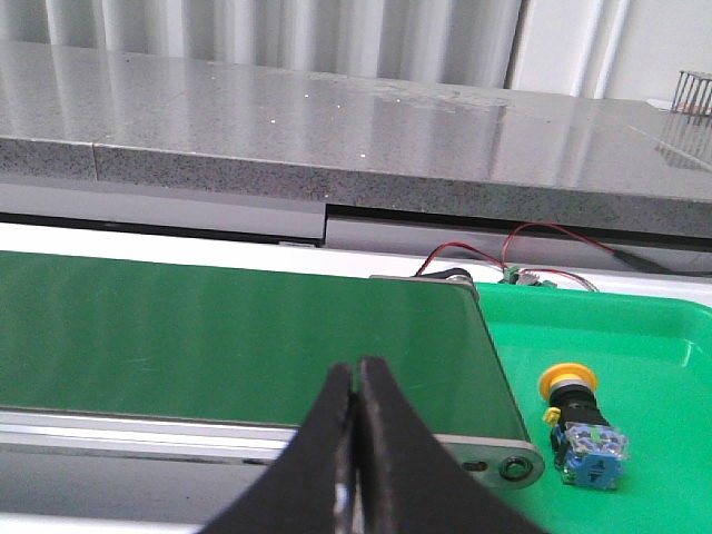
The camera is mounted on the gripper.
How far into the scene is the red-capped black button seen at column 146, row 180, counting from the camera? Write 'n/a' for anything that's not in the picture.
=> n/a
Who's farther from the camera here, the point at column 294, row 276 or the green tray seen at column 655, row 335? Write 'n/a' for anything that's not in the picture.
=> Comparing the point at column 294, row 276 with the green tray seen at column 655, row 335, the object at greater depth is the green tray seen at column 655, row 335.
